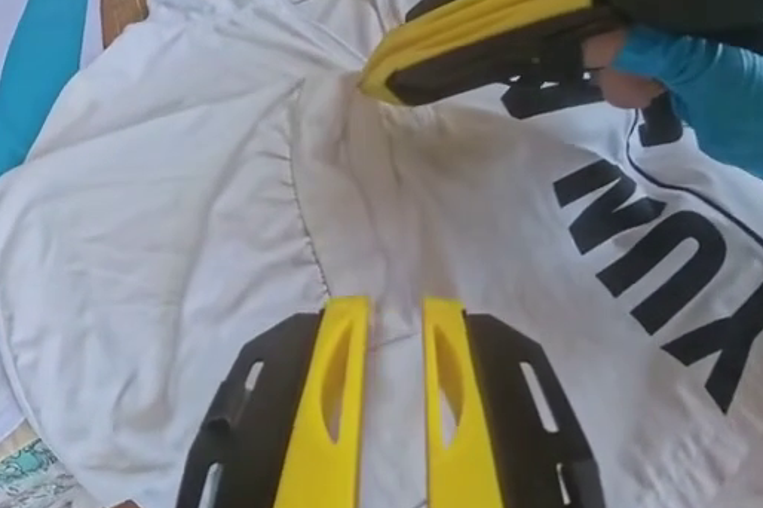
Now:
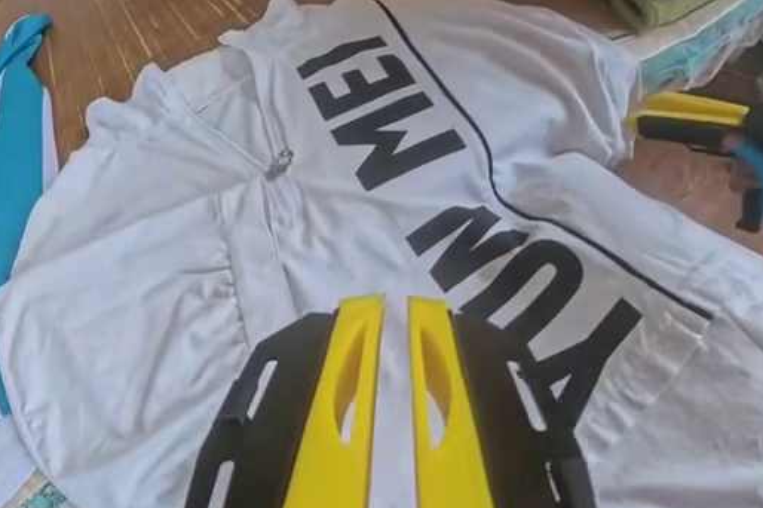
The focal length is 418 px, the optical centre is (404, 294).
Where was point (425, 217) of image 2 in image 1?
[574, 164]
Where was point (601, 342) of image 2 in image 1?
[746, 323]
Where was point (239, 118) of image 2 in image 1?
[350, 16]
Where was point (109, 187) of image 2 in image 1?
[170, 69]
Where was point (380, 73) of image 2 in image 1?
hidden
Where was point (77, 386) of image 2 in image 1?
[98, 307]
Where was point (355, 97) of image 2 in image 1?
hidden
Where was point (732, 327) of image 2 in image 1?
out of view
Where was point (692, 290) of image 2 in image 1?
out of view
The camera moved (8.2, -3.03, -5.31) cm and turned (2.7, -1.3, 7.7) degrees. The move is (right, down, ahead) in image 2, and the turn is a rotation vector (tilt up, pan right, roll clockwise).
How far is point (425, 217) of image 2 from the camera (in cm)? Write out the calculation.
In image 1: (574, 164)
Lens distortion: too large to triangulate
Depth ≈ 28.7 cm
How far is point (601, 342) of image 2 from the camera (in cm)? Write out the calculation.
In image 1: (746, 323)
Lens distortion: too large to triangulate
Depth ≈ 23.5 cm
